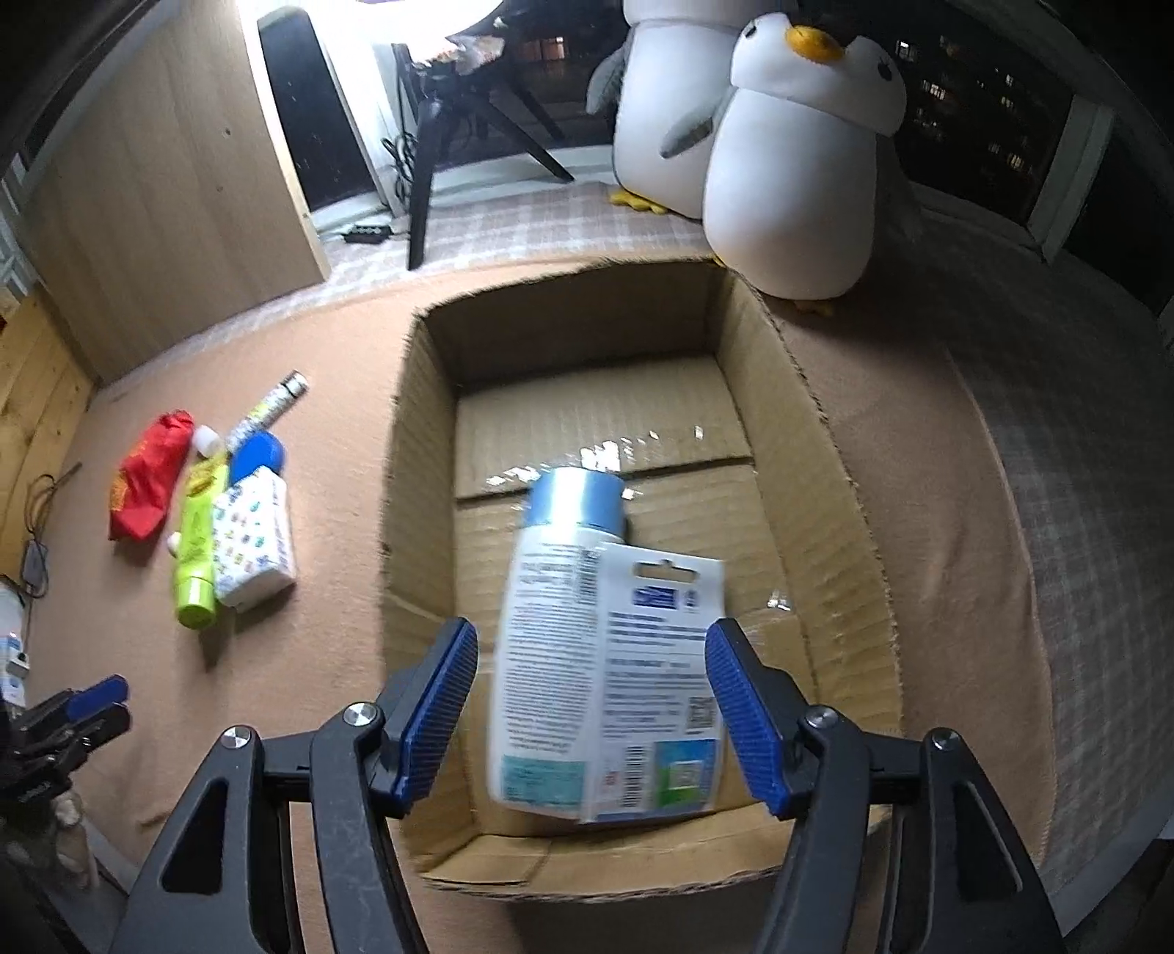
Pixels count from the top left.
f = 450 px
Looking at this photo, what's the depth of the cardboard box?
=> 25 cm
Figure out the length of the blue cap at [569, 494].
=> 4 cm
